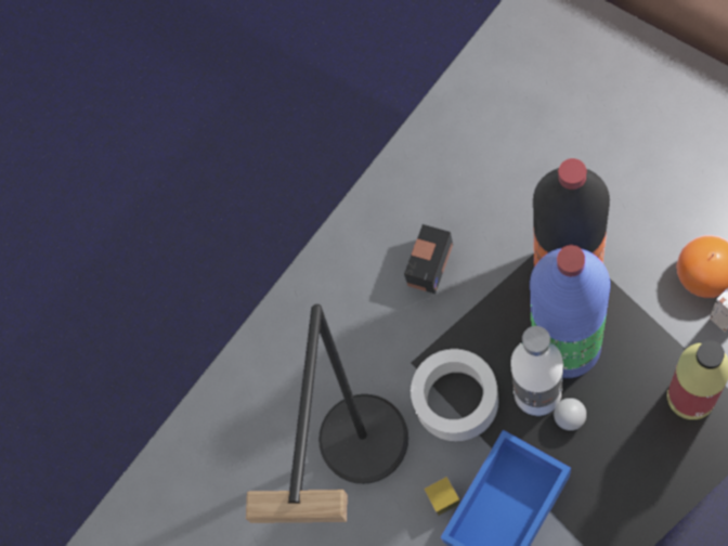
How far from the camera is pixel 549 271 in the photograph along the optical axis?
1286 millimetres

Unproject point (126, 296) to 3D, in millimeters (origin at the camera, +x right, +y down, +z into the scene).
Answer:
(-530, 52, 2612)

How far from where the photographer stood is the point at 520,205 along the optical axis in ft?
5.301

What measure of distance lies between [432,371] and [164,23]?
5.395 feet

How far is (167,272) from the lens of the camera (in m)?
2.618

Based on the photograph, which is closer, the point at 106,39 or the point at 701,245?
the point at 701,245

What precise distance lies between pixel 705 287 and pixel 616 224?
6.30 inches

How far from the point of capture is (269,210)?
8.648ft

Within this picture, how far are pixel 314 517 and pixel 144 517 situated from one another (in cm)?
54.3

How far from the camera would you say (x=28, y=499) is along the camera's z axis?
247.7 centimetres

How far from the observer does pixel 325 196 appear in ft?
8.622

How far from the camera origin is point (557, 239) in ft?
4.470

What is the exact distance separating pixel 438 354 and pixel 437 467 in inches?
5.68

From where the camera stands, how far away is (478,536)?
4.795 feet

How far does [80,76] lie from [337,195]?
2.388 ft

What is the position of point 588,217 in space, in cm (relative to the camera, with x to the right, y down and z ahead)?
(25.3, -6.3, 132.6)

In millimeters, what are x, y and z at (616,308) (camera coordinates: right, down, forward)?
(331, 46, 1543)

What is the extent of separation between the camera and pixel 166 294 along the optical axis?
260.0 centimetres

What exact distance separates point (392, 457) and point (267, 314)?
0.271 meters
